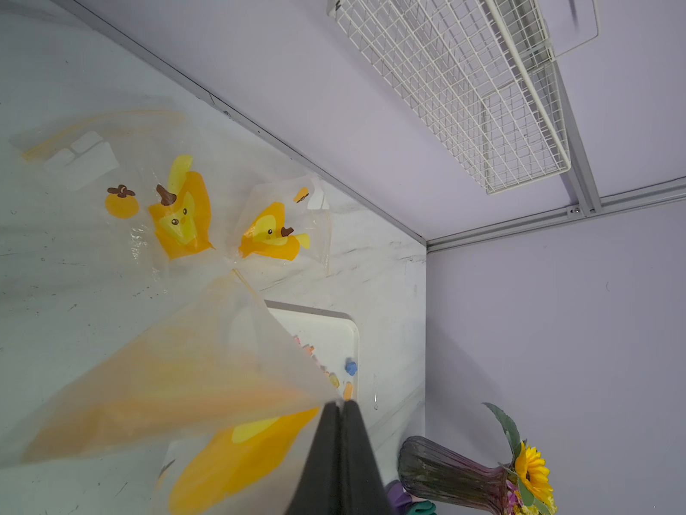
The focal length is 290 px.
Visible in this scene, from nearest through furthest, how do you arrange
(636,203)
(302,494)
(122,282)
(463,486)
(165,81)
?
1. (302,494)
2. (122,282)
3. (165,81)
4. (463,486)
5. (636,203)

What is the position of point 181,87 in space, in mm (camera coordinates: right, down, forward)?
(-235, -231, 419)

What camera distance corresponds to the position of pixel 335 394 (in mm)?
512

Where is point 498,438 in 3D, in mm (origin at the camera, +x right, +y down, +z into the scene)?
(357, 387, 662)

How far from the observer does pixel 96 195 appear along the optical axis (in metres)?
0.33

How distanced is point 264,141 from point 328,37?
19.5 cm

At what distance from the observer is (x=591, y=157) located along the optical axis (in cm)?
50.3

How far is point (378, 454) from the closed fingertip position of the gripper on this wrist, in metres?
0.59

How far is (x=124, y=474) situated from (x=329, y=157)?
53.2 cm

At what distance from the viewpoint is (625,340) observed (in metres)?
0.56

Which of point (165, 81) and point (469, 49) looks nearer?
point (469, 49)

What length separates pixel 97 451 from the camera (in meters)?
0.30

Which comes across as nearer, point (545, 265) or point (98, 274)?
point (98, 274)

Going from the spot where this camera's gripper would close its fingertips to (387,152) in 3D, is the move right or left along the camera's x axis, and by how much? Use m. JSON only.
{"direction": "right", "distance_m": 0.086}

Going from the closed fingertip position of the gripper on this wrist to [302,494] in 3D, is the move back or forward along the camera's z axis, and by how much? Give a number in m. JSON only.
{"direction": "back", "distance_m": 0.035}

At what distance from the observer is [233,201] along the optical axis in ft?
1.48

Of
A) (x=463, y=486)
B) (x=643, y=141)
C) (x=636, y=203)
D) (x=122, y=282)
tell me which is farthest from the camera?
(x=636, y=203)

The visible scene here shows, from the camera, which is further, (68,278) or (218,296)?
(218,296)

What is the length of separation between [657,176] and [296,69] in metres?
0.68

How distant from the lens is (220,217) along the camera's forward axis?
43.2 cm

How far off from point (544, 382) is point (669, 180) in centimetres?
44.3

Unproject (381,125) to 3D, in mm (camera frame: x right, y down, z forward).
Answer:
(68, -215, 500)

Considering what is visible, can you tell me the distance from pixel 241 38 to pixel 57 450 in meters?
0.48

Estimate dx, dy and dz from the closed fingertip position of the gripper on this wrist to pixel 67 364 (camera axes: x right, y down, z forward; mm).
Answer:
(-281, 52, 201)

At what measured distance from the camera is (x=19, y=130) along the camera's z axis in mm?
298

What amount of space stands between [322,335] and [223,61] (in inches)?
17.14

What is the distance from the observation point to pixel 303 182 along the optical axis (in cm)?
45.2
